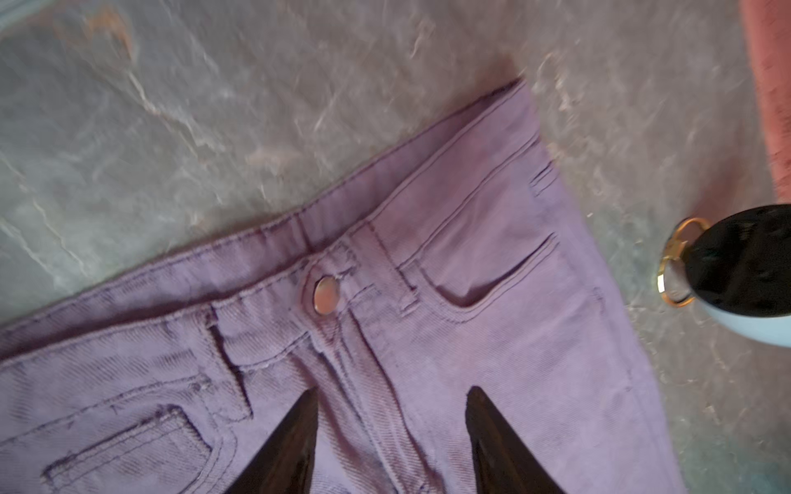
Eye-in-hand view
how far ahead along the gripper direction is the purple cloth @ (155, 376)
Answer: 32 millimeters
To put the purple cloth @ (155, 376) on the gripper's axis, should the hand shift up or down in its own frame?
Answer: down
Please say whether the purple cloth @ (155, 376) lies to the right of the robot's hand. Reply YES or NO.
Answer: NO
